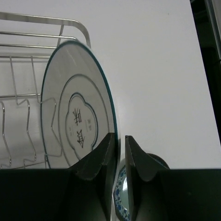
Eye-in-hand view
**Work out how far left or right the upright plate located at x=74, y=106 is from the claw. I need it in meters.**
left 0.050 m

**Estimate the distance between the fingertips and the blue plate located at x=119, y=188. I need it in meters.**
0.245 m

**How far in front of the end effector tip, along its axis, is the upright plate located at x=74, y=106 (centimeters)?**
5.9 cm

